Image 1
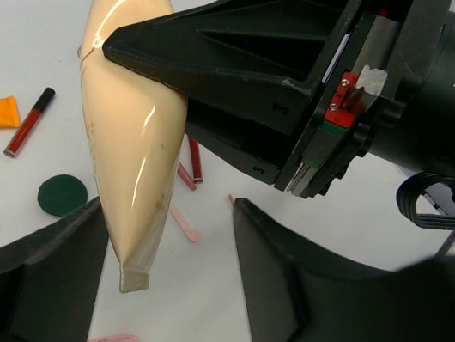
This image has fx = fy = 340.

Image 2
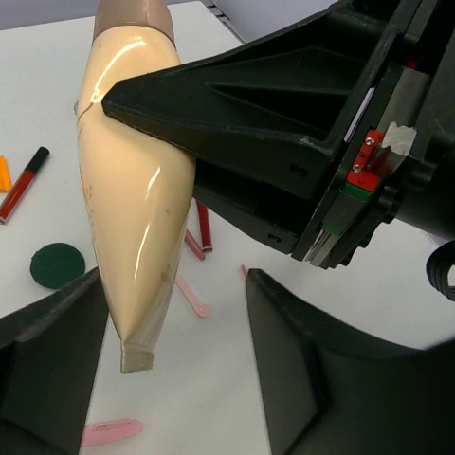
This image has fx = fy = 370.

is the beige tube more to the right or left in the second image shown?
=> left
